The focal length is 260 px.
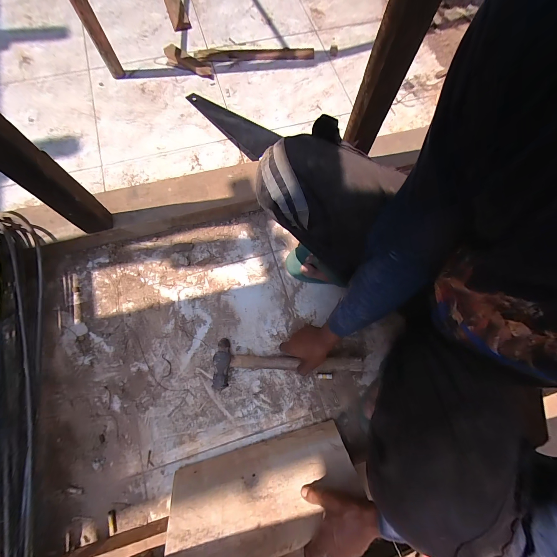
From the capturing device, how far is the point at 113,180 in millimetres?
760

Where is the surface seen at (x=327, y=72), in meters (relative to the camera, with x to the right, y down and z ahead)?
(0.170, -0.708, 0.903)

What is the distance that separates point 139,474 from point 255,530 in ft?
0.888

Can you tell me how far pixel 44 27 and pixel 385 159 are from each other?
1317mm

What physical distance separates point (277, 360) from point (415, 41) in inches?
24.99

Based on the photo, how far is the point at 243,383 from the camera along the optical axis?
0.602 meters

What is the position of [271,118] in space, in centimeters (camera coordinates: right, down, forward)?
(-2.2, -51.2, 84.0)

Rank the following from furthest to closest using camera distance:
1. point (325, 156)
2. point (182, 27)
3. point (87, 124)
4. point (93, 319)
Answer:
point (182, 27) > point (87, 124) > point (93, 319) > point (325, 156)

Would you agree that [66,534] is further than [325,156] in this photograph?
Yes

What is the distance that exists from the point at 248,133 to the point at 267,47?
17.09 inches

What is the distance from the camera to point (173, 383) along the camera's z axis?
598 millimetres

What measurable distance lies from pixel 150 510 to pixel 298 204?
65.5 centimetres

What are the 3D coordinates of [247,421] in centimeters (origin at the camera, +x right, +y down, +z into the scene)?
(-6.9, 31.4, 57.8)

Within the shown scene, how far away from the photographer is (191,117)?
839 mm

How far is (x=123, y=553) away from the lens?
1.486 feet

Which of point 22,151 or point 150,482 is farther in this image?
point 150,482

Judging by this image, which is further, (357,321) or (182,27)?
(182,27)

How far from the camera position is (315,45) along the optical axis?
93.8cm

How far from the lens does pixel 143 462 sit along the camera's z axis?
55.0 cm

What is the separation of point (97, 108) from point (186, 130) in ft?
0.951

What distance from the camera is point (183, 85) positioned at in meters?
0.873

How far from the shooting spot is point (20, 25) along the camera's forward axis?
0.955 m

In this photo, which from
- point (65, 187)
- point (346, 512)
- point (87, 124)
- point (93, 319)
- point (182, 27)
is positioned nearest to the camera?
point (346, 512)
